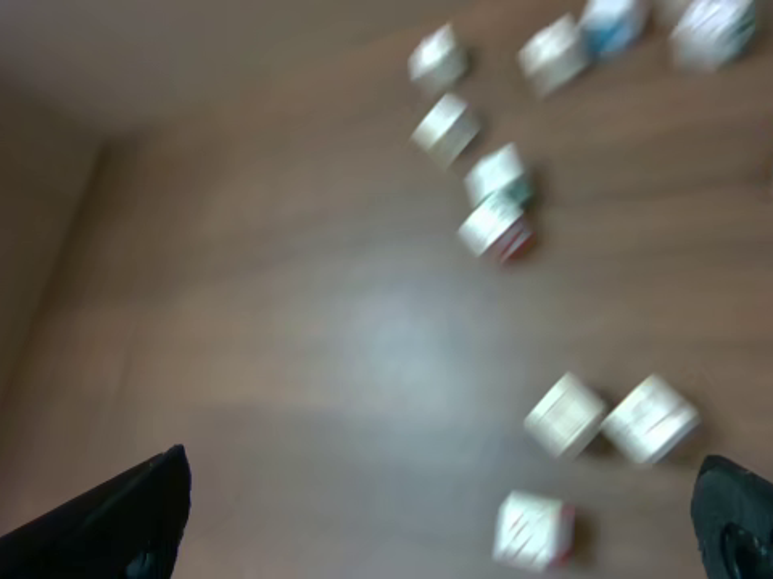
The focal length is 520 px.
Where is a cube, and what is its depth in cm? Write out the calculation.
Location: (562, 423)
Endpoints: (544, 395), (591, 442)
Size in the image = √((591 − 544)² + (442 − 395)²) = 66 px
Actual size ≈ 3.6 cm
Distance = focal length × actual size / size in the image = 520 × 3.6 / 66 = 28.4 cm
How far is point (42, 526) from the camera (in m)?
0.07
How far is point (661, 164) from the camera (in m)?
0.34
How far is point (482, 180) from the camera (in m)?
0.37
